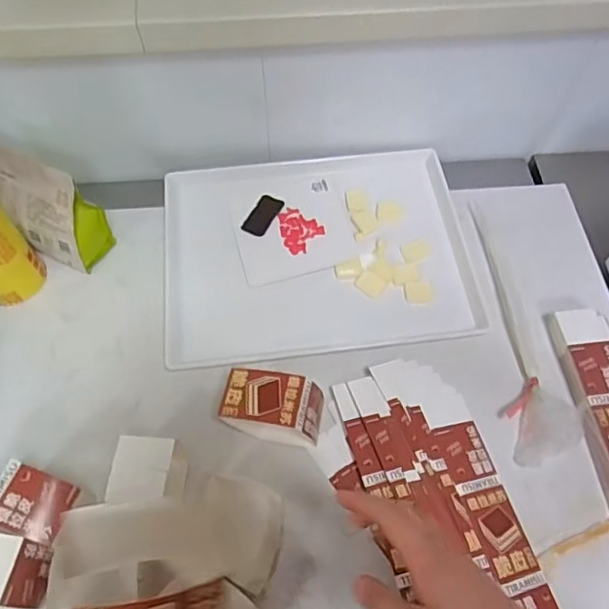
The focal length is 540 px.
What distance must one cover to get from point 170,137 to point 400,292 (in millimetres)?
439

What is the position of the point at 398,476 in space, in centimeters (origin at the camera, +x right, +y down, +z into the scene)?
(10.5, 19.3, 61.0)

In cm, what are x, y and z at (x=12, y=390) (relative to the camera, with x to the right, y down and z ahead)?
(-37.2, 11.0, 69.2)

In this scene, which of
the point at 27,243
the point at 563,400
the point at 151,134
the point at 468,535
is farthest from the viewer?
the point at 151,134

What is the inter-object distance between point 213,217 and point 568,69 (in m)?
0.565

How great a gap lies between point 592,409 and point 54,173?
2.314ft

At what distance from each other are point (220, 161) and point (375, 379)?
0.463 m

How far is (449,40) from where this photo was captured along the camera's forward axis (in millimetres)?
837

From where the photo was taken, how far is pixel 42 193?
0.692 metres

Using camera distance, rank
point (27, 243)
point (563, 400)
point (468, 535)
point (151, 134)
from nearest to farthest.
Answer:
point (468, 535) → point (563, 400) → point (27, 243) → point (151, 134)

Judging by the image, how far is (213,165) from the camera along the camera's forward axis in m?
0.906

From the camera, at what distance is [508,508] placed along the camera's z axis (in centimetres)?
61.8

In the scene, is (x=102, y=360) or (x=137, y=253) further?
(x=137, y=253)

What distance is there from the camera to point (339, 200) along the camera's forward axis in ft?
2.705

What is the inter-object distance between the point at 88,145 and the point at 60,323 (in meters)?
0.276

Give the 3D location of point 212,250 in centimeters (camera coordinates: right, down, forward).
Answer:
(-13.2, -7.7, 78.2)

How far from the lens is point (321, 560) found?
23.31 inches

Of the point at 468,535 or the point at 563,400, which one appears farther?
the point at 563,400

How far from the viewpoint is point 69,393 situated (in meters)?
0.687

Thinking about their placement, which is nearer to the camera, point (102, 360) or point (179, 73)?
point (102, 360)

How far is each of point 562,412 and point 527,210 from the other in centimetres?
31.0

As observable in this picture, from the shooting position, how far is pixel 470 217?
812 mm

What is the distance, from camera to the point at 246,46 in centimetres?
76.3
